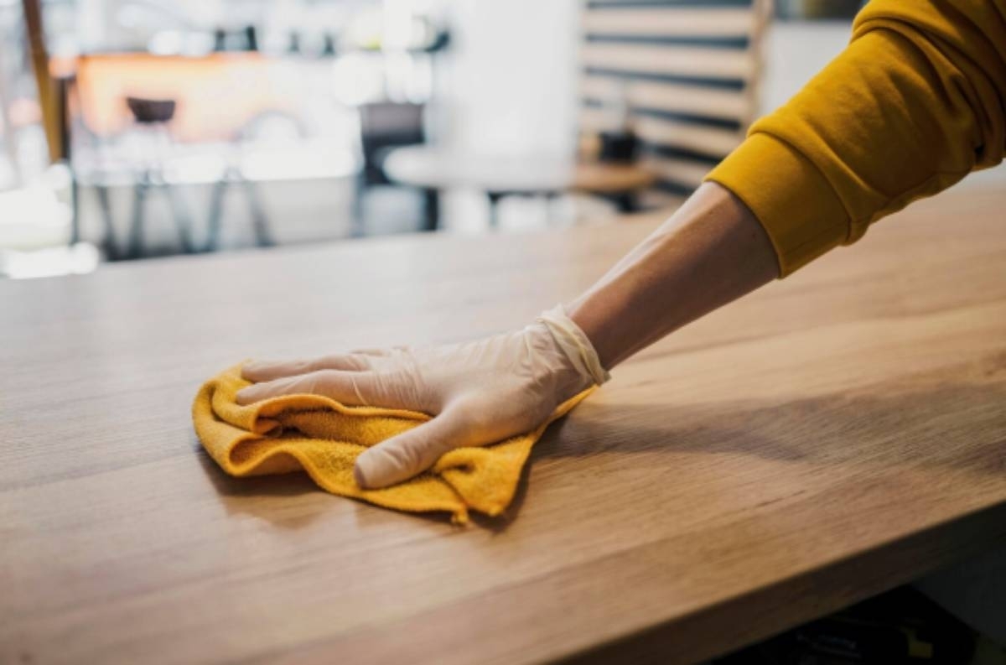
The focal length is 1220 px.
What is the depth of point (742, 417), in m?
0.759
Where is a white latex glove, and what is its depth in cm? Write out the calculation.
Pixel: (446, 391)
Opposite edges: (241, 402), (605, 372)
Apparent size = sqrt((605 - 241)^2 + (402 - 372)^2) = 365 px
Physical size ≈ 21.8 cm
Depth = focal length * physical size / apparent size = 1220 * 21.8 / 365 = 72.9 cm
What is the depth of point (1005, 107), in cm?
71.4
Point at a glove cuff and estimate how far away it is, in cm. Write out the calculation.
Pixel: (573, 344)
Opposite edges: (547, 310), (604, 382)
Apparent size = sqrt((604 - 547)^2 + (382 - 310)^2) = 92 px
Physical size ≈ 5.5 cm
Depth = focal length * physical size / apparent size = 1220 * 5.5 / 92 = 72.9 cm
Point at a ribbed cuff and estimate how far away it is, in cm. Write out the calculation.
Pixel: (785, 200)
Opposite edges: (739, 146), (829, 248)
Apparent size = sqrt((829 - 739)^2 + (248 - 146)^2) = 136 px
Physical size ≈ 8.0 cm
Depth = focal length * physical size / apparent size = 1220 * 8.0 / 136 = 71.8 cm
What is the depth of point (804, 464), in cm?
70.2
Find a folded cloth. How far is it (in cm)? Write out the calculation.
Pixel: (346, 438)
Opposite edges: (192, 419), (518, 480)
Apparent size = sqrt((518 - 192)^2 + (480 - 419)^2) = 332 px
Physical size ≈ 18.6 cm
Depth = focal length * physical size / apparent size = 1220 * 18.6 / 332 = 68.3 cm
